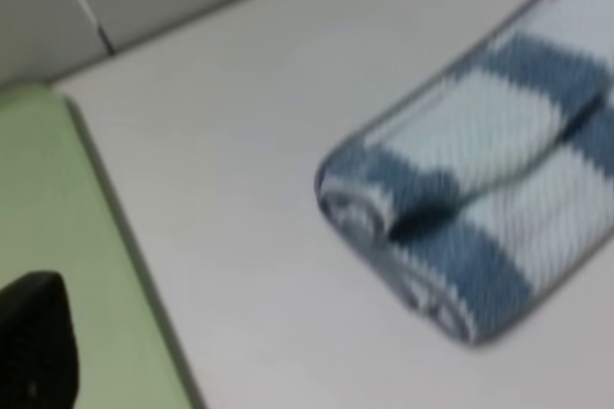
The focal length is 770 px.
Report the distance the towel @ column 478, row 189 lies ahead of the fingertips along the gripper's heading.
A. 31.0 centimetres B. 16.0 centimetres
A.
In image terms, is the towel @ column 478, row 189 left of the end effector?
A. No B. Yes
A.
